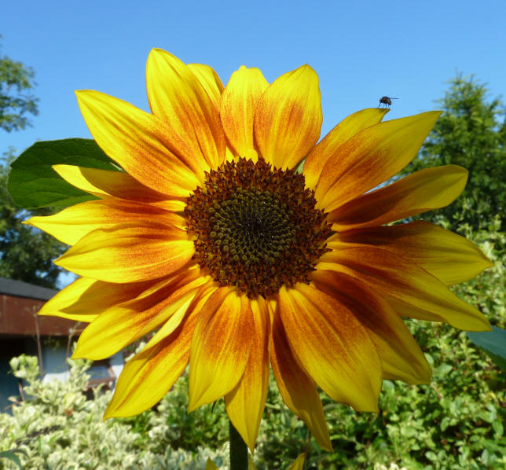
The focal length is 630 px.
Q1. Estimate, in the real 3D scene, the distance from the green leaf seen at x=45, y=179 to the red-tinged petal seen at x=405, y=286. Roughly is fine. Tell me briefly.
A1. The distance is about 13cm.

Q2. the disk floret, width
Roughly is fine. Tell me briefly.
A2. 5cm, roughly.

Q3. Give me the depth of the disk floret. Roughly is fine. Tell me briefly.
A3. Around 26cm.

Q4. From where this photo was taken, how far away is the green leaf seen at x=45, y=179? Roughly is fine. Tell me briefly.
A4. About 23cm.

